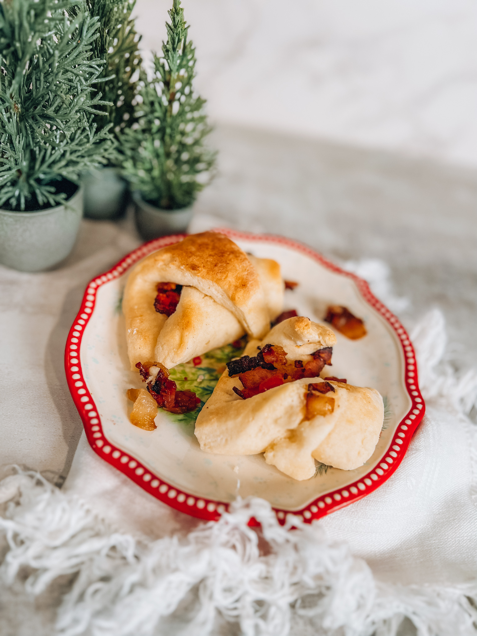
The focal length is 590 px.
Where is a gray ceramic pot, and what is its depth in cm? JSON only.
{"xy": [159, 219], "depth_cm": 47.2}
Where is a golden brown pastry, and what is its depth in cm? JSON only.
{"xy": [202, 299], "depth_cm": 38.8}
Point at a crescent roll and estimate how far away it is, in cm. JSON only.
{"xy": [292, 413], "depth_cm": 33.4}
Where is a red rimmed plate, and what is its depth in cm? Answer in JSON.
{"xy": [177, 438], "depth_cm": 34.9}
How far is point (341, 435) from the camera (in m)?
0.336
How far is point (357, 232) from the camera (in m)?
0.664
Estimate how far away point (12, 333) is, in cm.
39.3
